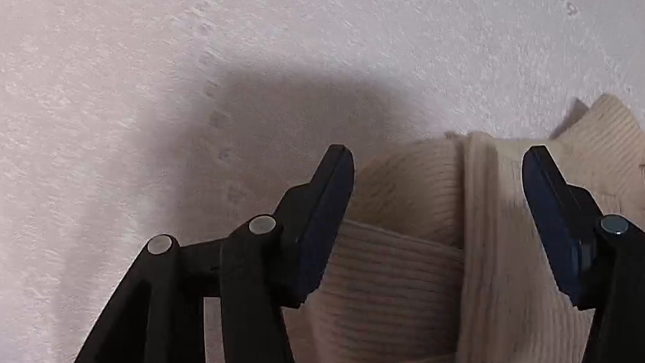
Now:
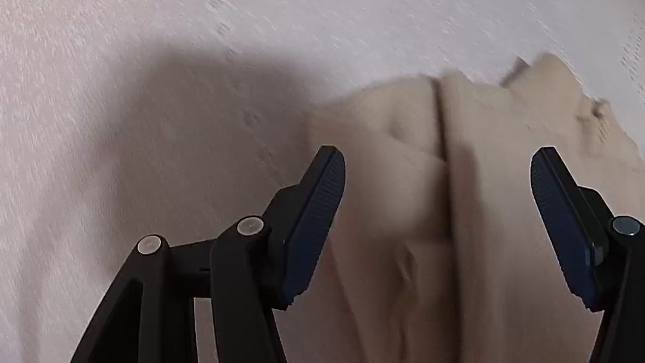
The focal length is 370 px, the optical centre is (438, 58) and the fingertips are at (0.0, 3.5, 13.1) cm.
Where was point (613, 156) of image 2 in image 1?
out of view
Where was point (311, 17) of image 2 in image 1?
[316, 69]
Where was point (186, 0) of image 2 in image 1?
[173, 57]
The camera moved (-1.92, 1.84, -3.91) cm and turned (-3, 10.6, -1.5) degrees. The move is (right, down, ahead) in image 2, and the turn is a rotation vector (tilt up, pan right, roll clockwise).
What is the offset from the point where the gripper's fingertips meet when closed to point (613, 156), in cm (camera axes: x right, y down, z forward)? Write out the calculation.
Match in image 1: out of view, so can't triangulate
Estimated depth ≈ 30.3 cm
Right of the camera ≈ 16.0 cm
Down from the camera ≈ 8.9 cm
From the fingertips = (right, down, depth) − fingertips = (16.0, 8.9, 30.3) − (0.0, 3.5, 13.1) = (16.0, 5.4, 17.2) cm
Would closing now pinch that exact spot? no
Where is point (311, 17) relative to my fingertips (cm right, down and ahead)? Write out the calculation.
Match in image 1: (316, 69)
Lens distortion: small
With the camera's turn undone = (316, 69) rotated by (3, -10.6, 1.5) degrees = (234, 45)
Disparity in x = 234 − 311 = -77 px
Pixels from centre = 234 − 438 = -204 px
Depth = (focal length × move right − pixels from centre × move ahead) ÷ disparity = (370 × (-1.92) − (-204) × (-3.91)) ÷ (-77) = (-710.4 − 797.64) ÷ (-77) = -1508.04 ÷ (-77) = 19.6 cm
Right of the camera ≈ -7.1 cm
Down from the camera ≈ -2.3 cm
From the fingertips = (right, down, depth) − fingertips = (-7.1, -2.3, 19.6) − (0.0, 3.5, 13.1) = (-7.1, -5.8, 6.5) cm
Would closing now pinch that exact spot? no
